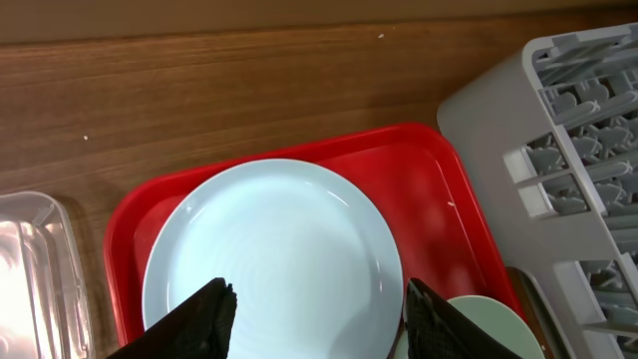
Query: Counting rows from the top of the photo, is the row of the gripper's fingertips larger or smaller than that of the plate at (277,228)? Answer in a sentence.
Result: The row number is larger for the gripper's fingertips.
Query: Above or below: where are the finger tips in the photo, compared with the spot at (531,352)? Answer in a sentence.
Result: In the photo, the finger tips are above the spot at (531,352).
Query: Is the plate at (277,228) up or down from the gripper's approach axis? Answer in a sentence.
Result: For pointing at the plate at (277,228), the required vertical shift in the gripper frame is down.
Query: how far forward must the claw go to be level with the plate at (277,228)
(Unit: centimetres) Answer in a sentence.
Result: The axial distance from the jaws to the plate at (277,228) is 14.3 centimetres.
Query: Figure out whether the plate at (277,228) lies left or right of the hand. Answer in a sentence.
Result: In the photo, the plate at (277,228) is found to the left of the gripper.
